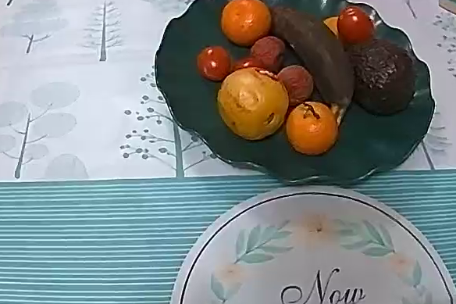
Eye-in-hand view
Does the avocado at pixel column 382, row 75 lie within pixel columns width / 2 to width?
Yes.
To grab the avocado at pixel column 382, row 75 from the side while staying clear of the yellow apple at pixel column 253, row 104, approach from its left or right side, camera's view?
Right.
